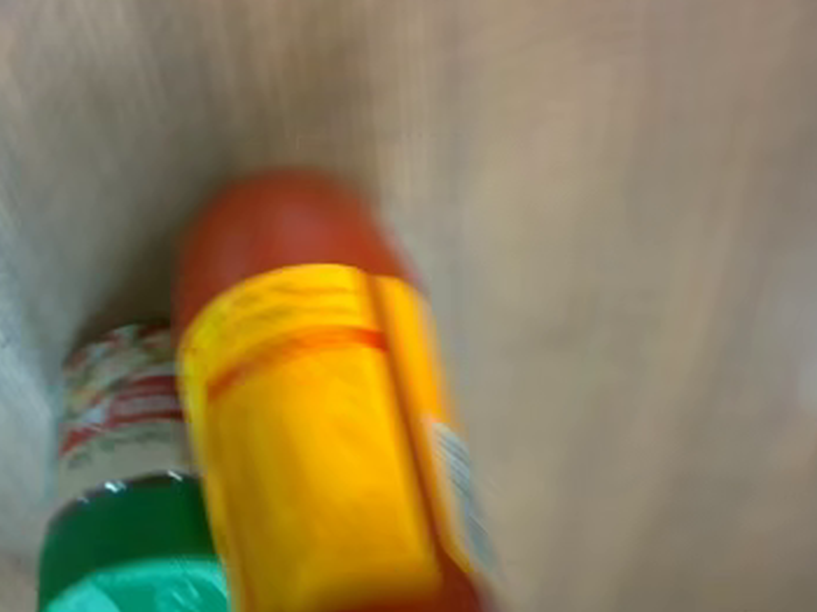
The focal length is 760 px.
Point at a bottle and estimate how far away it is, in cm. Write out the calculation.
Pixel: (332, 461)
Edge pixels: (216, 539), (470, 476)
Apparent size = sqrt((470 - 216)**2 + (539 - 476)**2) = 262 px
Physical size ~ 5.0 cm
Depth = focal length * physical size / apparent size = 760 * 5.0 / 262 = 14.5 cm
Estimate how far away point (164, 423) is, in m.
0.191
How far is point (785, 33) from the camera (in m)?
0.200
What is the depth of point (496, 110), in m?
0.201
